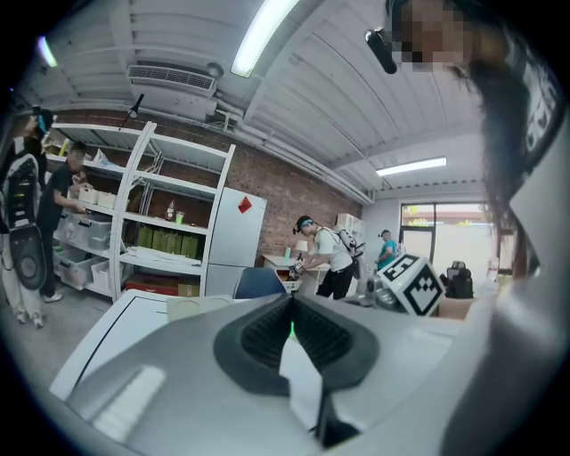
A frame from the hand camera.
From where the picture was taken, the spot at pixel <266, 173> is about 224.1 cm away.
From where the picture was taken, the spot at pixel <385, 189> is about 322.1 cm away.
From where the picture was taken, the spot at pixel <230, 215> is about 138.9 cm away.
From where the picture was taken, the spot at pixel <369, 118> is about 138.5 cm away.
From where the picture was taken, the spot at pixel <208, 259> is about 129.5 cm away.
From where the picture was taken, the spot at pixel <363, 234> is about 357.7 cm away.
